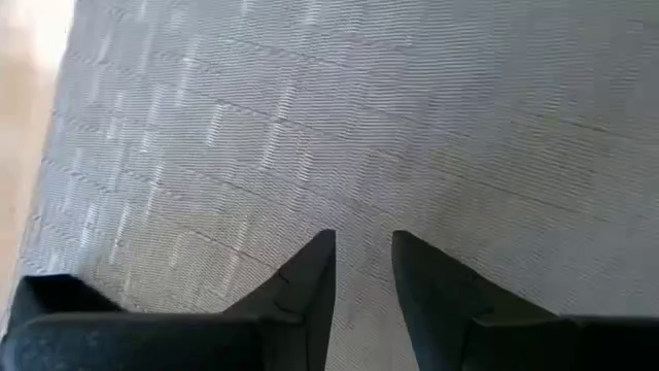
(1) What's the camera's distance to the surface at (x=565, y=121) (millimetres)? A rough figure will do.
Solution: 103 millimeters
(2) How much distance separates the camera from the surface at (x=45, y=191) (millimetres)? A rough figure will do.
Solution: 168 millimeters
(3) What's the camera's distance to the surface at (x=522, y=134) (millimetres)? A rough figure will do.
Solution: 108 millimeters
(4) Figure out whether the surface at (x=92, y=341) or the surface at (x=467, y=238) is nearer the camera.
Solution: The surface at (x=92, y=341)
